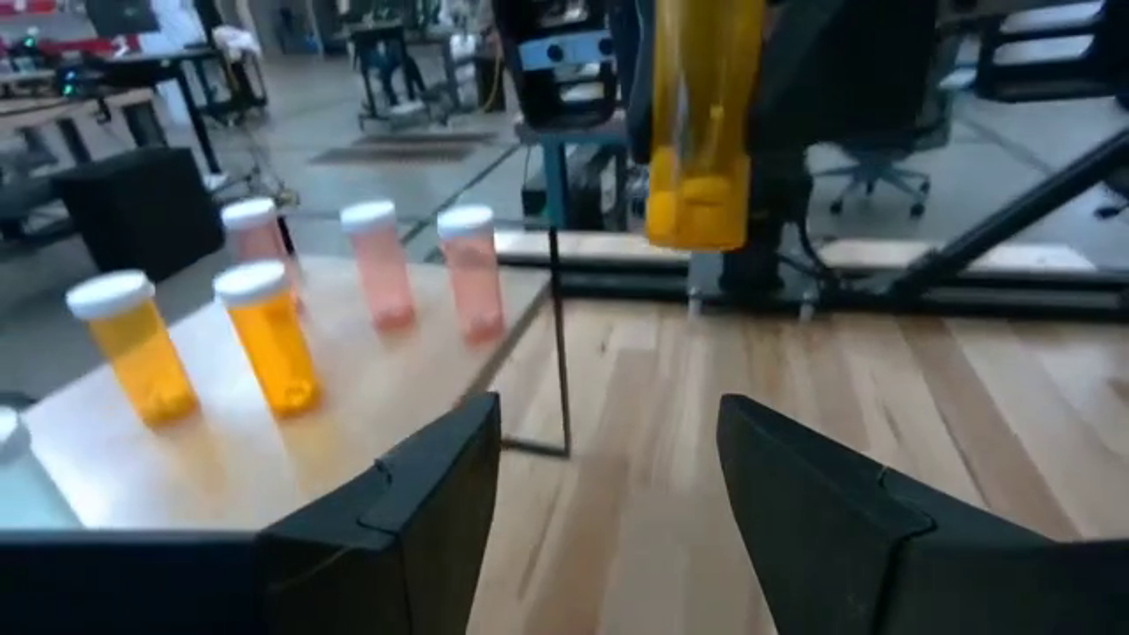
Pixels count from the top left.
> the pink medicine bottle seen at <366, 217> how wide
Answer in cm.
That'd be about 2.3 cm.
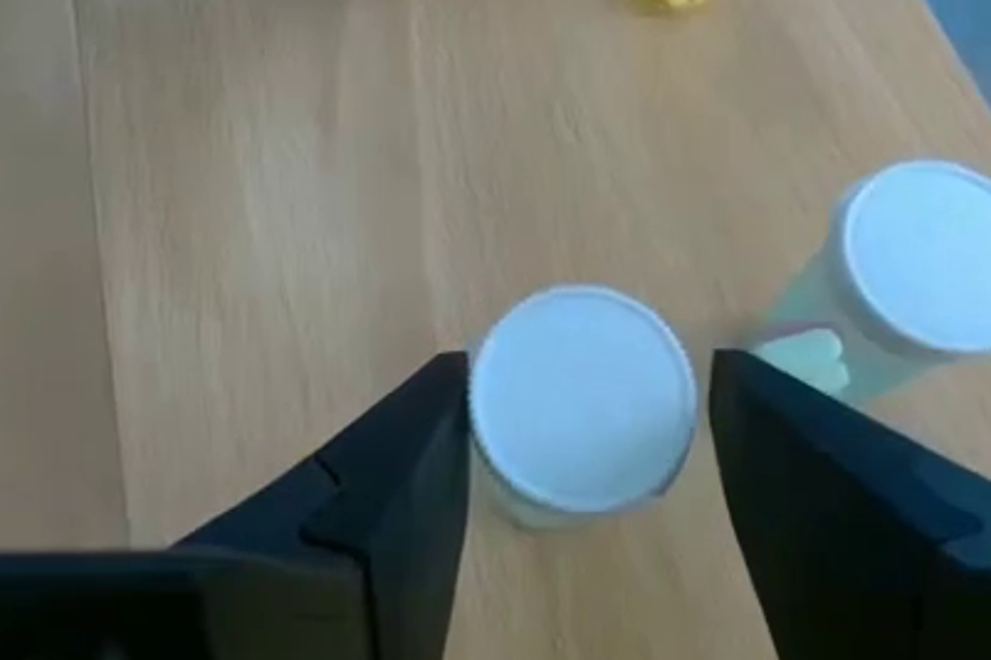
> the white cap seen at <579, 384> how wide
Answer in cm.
That'd be about 2.6 cm.
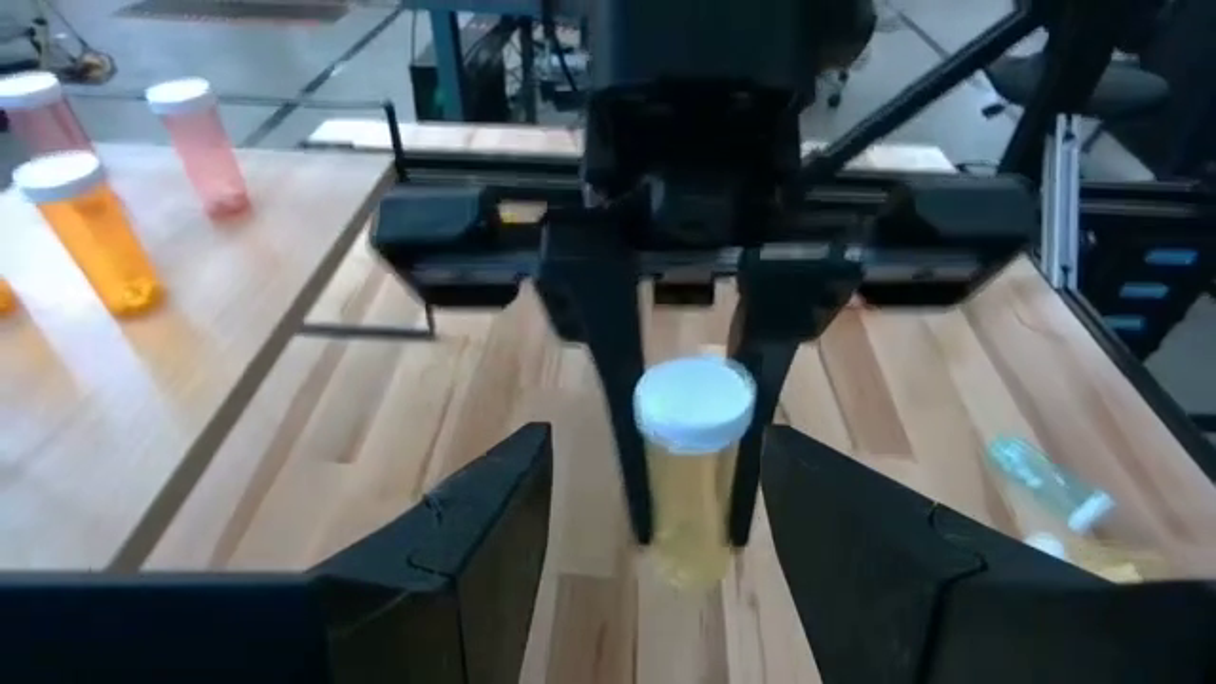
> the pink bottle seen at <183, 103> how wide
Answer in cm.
That'd be about 2.4 cm.
